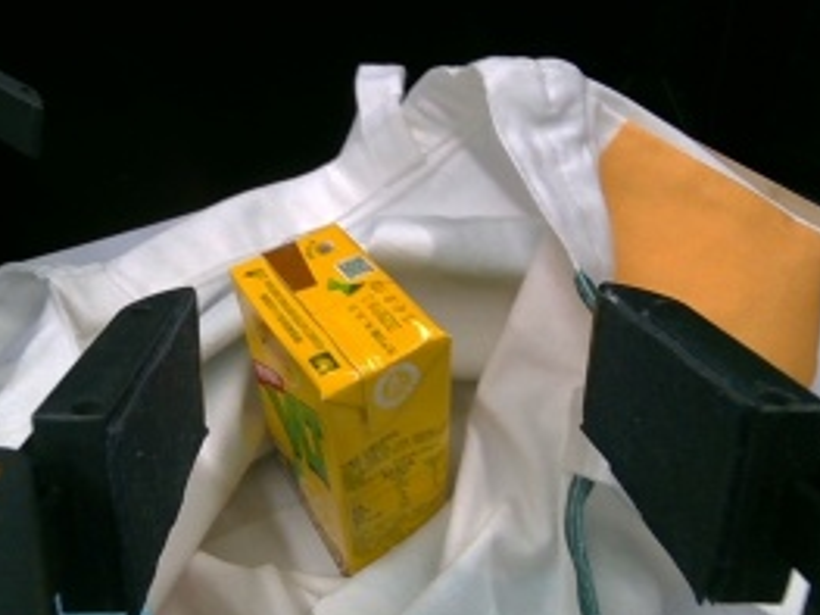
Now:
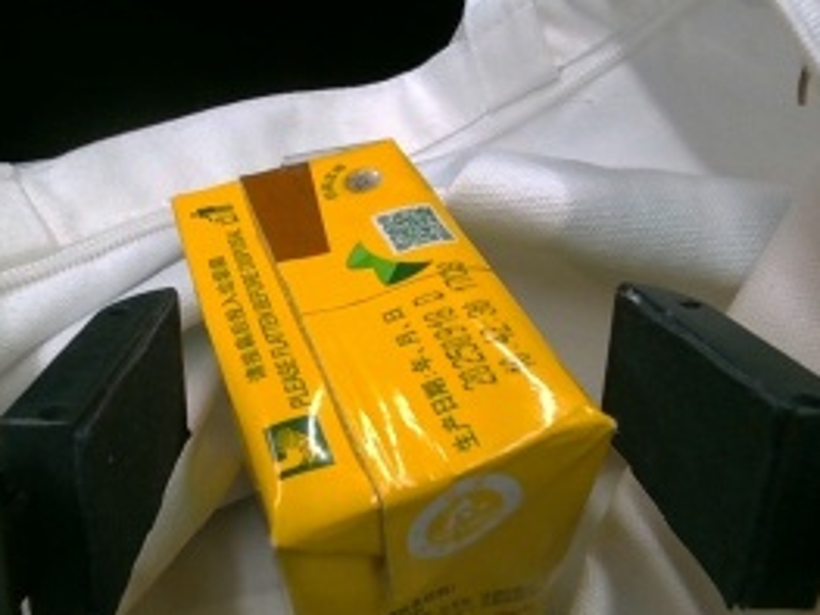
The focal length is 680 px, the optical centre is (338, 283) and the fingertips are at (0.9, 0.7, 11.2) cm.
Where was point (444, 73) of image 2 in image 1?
[352, 163]
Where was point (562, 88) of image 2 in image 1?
[429, 167]
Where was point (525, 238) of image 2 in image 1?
[413, 264]
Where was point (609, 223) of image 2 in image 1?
[456, 251]
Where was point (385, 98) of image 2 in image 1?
[314, 184]
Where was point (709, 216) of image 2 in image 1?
[507, 241]
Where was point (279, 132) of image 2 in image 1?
[251, 217]
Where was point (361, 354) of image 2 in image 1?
[342, 325]
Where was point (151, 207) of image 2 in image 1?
[187, 276]
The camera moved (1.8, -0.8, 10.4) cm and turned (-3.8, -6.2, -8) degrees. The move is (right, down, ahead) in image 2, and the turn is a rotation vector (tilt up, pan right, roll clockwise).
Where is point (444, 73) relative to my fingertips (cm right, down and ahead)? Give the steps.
Match in image 1: (352, 163)
Lens distortion: small
With the camera's turn undone = (352, 163) rotated by (3.8, 6.2, 8) degrees = (447, 123)
Parallax in y = 123 − 73 = 50 px
Pixels from centre = 123 − 283 = -160 px
Depth = (focal length × move down − pixels from centre × move ahead) / parallax = (680 × (-0.8) − (-160) × 10.4) / 50 = (-544 − (-1664)) / 50 = 1120 / 50 = 22.4 cm
Right of the camera = (x − centre x) × depth / focal length = (444 − 338) × 22.4 / 680 = 3.5 cm
Down from the camera = (y − centre y) × depth / focal length = (73 − 283) × 22.4 / 680 = -6.9 cm
From the fingertips = (right, down, depth) − fingertips = (3.5, -6.9, 22.4) − (0.9, 0.7, 11.2) = (2.6, -7.6, 11.2) cm
Between the fingers? no
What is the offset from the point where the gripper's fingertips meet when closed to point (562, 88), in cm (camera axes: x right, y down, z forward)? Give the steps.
Match in image 1: (429, 167)
Lens distortion: small
With the camera's turn undone = (429, 167) rotated by (3.8, 6.2, 8) degrees = (526, 137)
Parallax in y = 137 − 88 = 49 px
Pixels from centre = 137 − 283 = -146 px
Depth = (focal length × move down − pixels from centre × move ahead) / parallax = (680 × (-0.8) − (-146) × 10.4) / 49 = (-544 − (-1518.4)) / 49 = 974.4 / 49 = 19.9 cm
Right of the camera = (x − centre x) × depth / focal length = (562 − 338) × 19.9 / 680 = 6.6 cm
Down from the camera = (y − centre y) × depth / focal length = (88 − 283) × 19.9 / 680 = -5.7 cm
From the fingertips = (right, down, depth) − fingertips = (6.6, -5.7, 19.9) − (0.9, 0.7, 11.2) = (5.7, -6.4, 8.7) cm
Between the fingers? no
